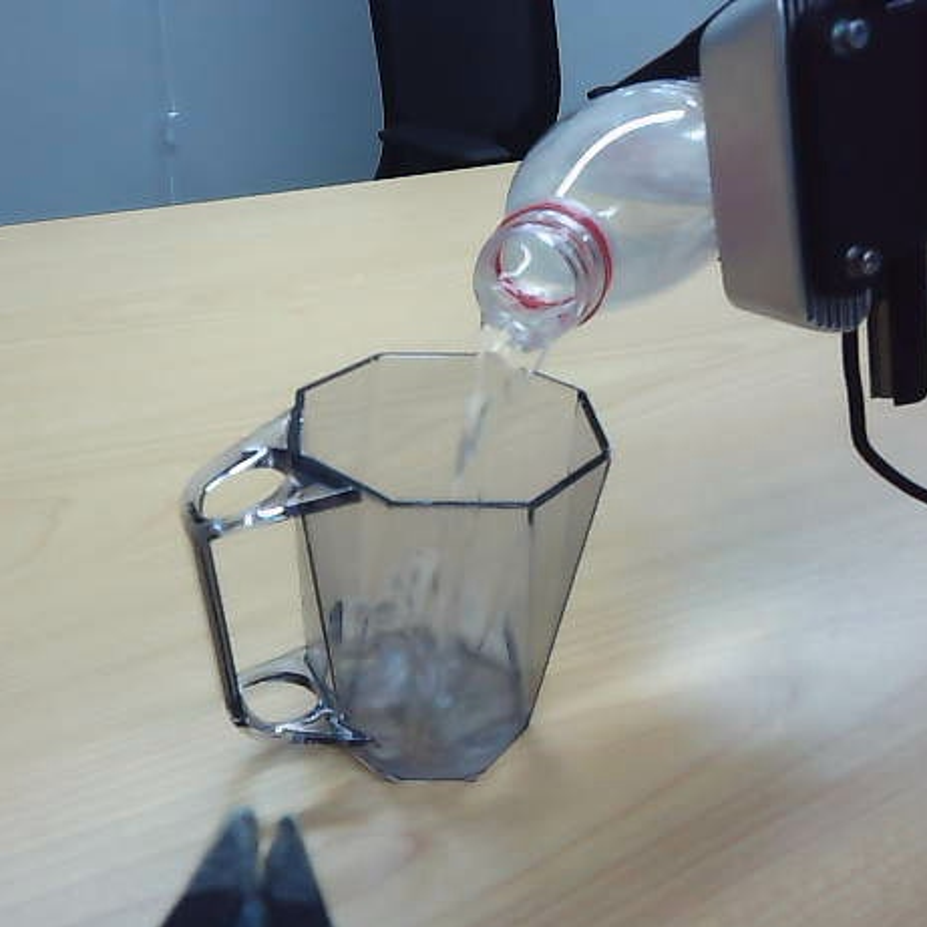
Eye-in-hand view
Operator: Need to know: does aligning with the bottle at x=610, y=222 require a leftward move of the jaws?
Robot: No
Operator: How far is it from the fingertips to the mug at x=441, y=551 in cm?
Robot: The straight-line distance between the gripper tips and the mug at x=441, y=551 is 12.0 cm.
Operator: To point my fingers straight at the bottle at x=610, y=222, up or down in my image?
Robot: As shown by the wrist cam, the gripper reaches the bottle at x=610, y=222 in aim by moving up.
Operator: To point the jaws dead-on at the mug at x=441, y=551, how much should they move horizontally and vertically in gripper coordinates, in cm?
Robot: The sideways and vertical offset from the gripper's axis to the mug at x=441, y=551 is 2.8 cm to the right and 3.6 cm down.
